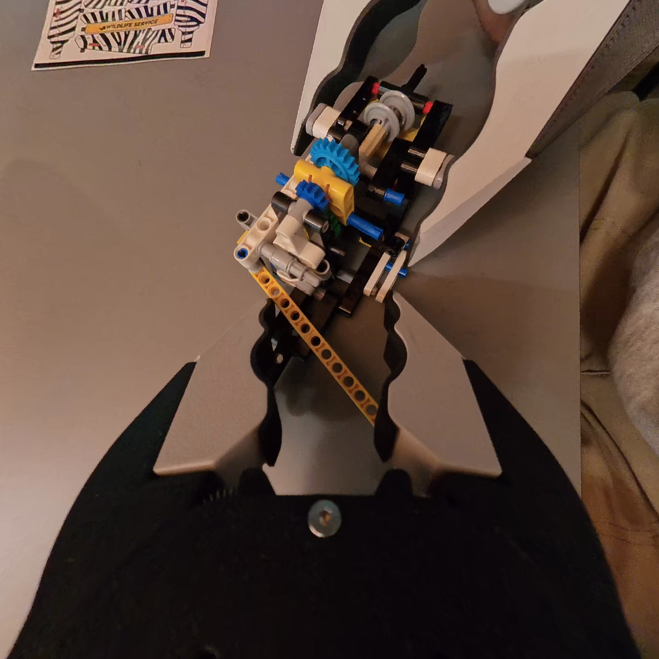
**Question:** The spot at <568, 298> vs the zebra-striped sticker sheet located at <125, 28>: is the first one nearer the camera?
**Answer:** yes

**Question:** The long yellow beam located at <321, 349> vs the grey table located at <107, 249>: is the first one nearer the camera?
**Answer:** yes

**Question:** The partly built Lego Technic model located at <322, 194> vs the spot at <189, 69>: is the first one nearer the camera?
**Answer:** yes

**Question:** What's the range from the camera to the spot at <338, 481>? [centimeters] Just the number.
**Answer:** 13.9

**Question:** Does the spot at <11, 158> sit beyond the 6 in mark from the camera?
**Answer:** yes

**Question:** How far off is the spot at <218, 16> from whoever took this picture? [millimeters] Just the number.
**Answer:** 199

